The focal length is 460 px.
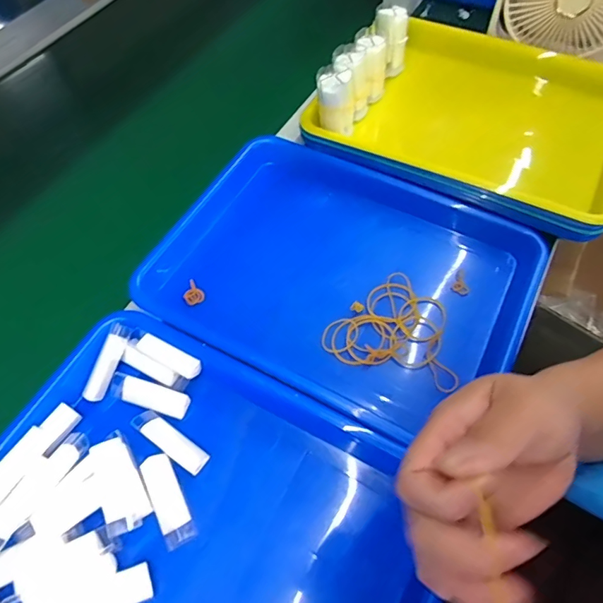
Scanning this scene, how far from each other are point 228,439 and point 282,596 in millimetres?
117

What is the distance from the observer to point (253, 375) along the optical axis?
0.37 m

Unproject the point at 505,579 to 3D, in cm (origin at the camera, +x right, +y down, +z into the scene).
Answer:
(8.0, 10.9, 17.8)

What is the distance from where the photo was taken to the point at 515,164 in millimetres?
693

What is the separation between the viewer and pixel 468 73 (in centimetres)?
59.2

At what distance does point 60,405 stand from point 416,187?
386 mm

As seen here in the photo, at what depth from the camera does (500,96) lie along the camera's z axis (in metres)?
0.60

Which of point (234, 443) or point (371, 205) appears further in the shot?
point (371, 205)

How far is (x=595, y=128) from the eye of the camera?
586 mm

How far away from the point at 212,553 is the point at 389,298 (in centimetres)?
25.8

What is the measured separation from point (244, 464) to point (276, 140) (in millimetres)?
339

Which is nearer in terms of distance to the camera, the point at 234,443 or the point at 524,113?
the point at 234,443

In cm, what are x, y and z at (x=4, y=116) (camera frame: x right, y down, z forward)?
(-74.8, -46.5, 114.8)

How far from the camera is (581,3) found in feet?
1.66

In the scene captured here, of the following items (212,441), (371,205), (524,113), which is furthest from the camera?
(524,113)

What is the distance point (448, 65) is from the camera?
59.7 centimetres

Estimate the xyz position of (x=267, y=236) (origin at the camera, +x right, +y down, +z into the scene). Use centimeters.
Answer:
(-3.7, -7.1, 49.6)

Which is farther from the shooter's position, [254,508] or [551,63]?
[551,63]

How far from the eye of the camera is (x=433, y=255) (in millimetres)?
482

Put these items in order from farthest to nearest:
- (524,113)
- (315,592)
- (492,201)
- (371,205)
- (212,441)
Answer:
1. (524,113)
2. (371,205)
3. (492,201)
4. (212,441)
5. (315,592)

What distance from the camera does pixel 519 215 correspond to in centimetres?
44.5

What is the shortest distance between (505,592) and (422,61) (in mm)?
623

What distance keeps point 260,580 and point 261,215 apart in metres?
0.34
